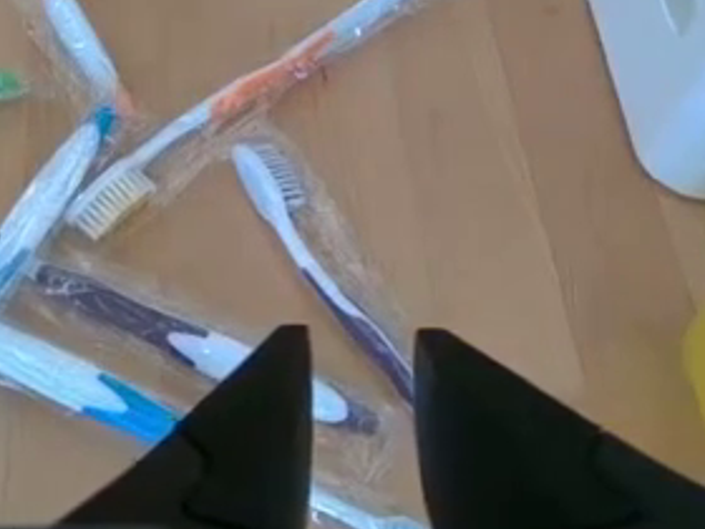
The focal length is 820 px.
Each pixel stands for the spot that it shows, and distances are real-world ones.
The estimated distance from the spot at (217, 139) to the spot at (293, 94) is 3.8 centimeters.
From the viewpoint of this photo, the spot at (185, 318) is 26.2 centimeters away.
Seen from the camera, the spot at (49, 64) lies at a depth of 30.0 centimeters.
In this photo, of the spot at (434, 502) and the spot at (253, 187), the one closer to the camera is the spot at (434, 502).
The camera's distance to the spot at (293, 94) comes out to 31.4 centimeters.
The depth of the spot at (351, 149) is 30.7 centimeters.
The camera sees the spot at (217, 139) at a depth of 29.5 centimeters.
